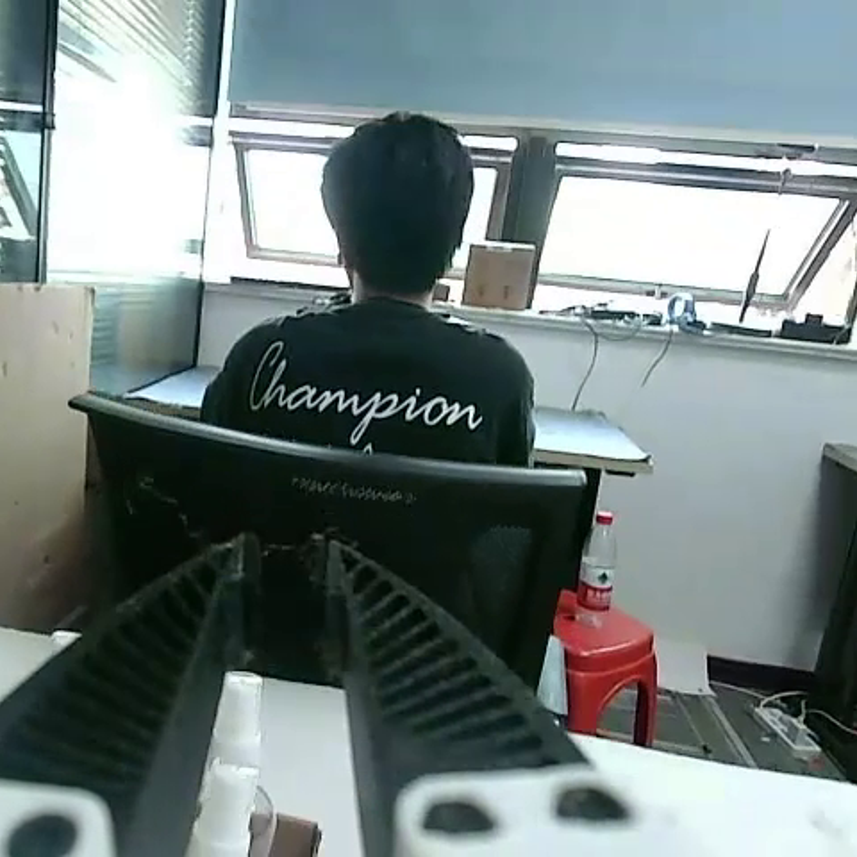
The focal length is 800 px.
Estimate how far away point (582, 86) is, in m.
2.11
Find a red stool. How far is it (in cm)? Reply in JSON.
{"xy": [611, 656], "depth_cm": 149.4}
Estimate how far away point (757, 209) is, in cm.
222.6
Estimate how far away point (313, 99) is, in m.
2.24
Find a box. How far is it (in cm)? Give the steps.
Position in the image: (500, 268)
Opposite edges: (466, 271), (532, 278)
Size in the image = sqrt((532 - 466)^2 + (278 - 271)^2) = 66 px
True size: about 17.7 cm
Distance = focal length * true size / size in the image = 800 * 17.7 / 66 = 214.5 cm
